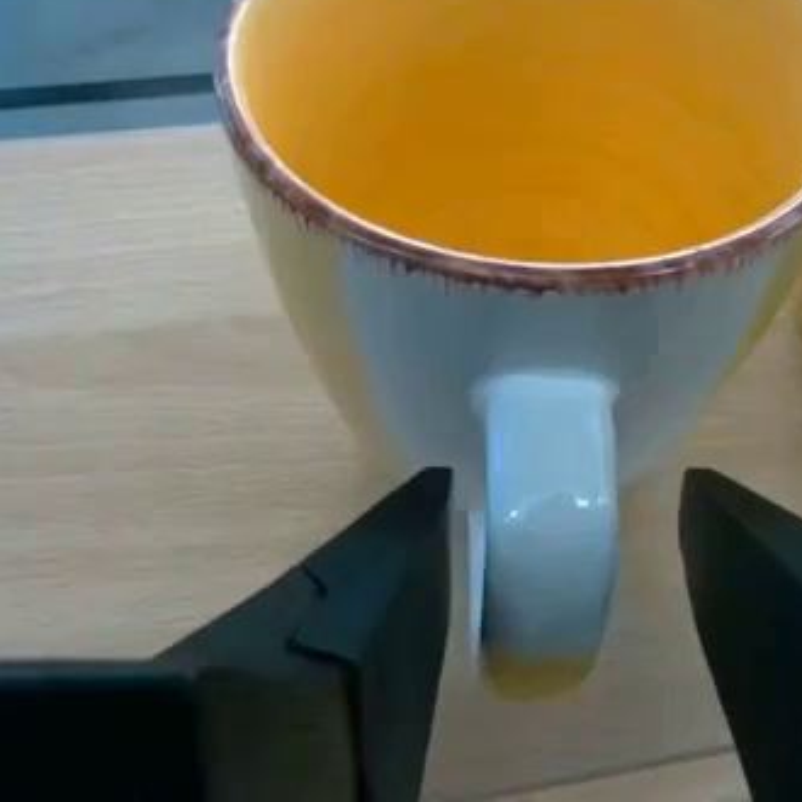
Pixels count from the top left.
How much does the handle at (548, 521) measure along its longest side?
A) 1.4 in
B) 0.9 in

A

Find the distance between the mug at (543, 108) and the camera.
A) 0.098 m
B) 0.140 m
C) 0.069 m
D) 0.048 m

B

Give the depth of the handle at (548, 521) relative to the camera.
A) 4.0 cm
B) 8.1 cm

B

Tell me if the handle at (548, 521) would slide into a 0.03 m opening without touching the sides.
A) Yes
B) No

A

